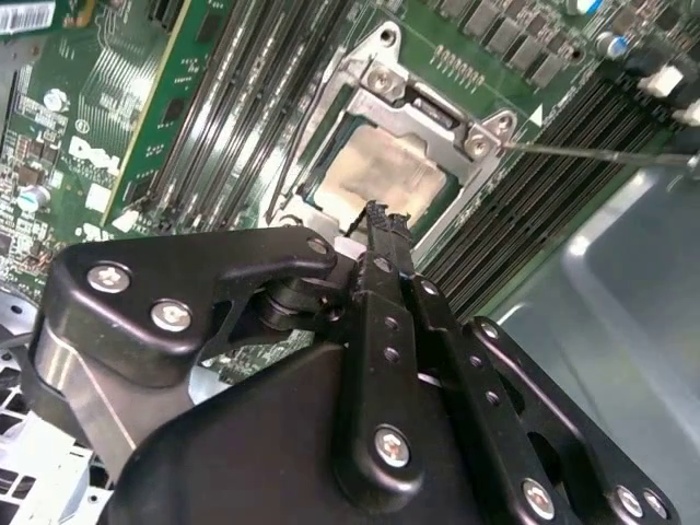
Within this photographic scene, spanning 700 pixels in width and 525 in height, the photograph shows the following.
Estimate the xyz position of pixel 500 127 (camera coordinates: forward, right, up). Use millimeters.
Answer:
(170, 60, 52)

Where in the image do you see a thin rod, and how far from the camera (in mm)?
[595,154], 174 mm

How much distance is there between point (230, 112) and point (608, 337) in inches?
6.51

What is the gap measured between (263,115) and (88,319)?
118 mm

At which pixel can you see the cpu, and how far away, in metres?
[383,174], 0.171 metres

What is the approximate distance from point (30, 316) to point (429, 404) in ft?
0.789

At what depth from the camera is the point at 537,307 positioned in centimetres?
20.0

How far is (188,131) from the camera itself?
6.46 inches

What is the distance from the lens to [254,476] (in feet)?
0.183

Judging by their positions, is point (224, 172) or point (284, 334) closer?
point (284, 334)

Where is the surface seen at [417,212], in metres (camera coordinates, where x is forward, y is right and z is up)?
(0.181, 0.029, 0.020)

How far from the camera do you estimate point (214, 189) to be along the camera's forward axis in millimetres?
179

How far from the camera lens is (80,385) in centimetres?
6.7

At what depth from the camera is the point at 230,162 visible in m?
0.173

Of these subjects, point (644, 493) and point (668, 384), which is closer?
point (644, 493)

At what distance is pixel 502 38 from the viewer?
14.6cm

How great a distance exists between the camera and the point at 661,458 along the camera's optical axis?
130 millimetres

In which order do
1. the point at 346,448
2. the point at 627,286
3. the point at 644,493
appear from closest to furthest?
the point at 346,448 → the point at 644,493 → the point at 627,286

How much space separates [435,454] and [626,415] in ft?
0.353
